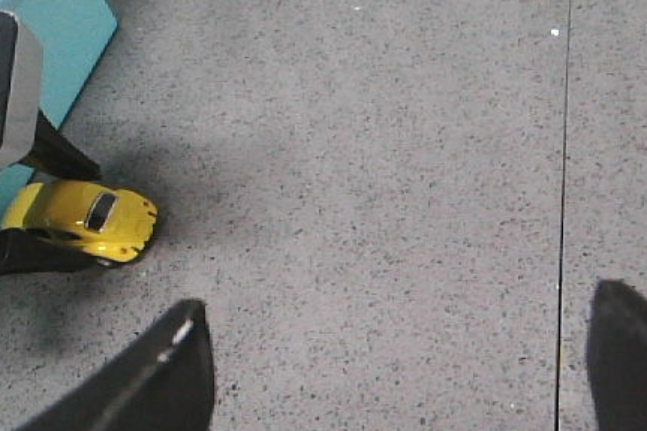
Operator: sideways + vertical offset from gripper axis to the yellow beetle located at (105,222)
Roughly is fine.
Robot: 7 in left and 5 in down.
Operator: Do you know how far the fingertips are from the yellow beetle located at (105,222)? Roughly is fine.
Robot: Approx. 14 in.
